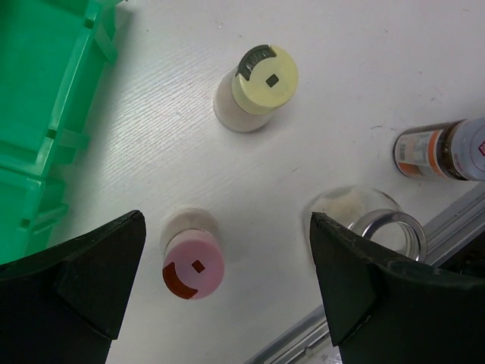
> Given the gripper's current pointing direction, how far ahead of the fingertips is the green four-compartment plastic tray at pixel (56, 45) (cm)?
20.7
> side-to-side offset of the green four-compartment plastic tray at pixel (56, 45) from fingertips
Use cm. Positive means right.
-17.4
